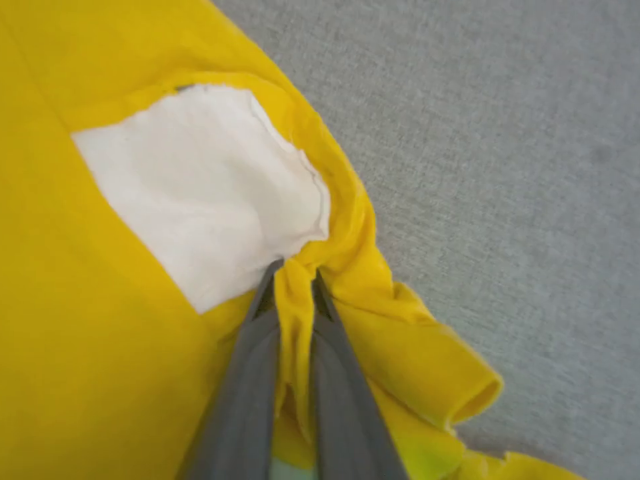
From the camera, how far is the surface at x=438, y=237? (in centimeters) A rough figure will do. I'd estimate 11cm.
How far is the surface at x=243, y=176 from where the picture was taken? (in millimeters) Roughly 100mm.
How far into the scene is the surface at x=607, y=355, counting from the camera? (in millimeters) Estimated at 122mm.
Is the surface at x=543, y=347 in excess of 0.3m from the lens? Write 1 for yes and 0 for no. 0
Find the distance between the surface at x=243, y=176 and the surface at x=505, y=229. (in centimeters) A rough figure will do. 9cm
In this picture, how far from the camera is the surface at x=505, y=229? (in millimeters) Estimated at 116mm.
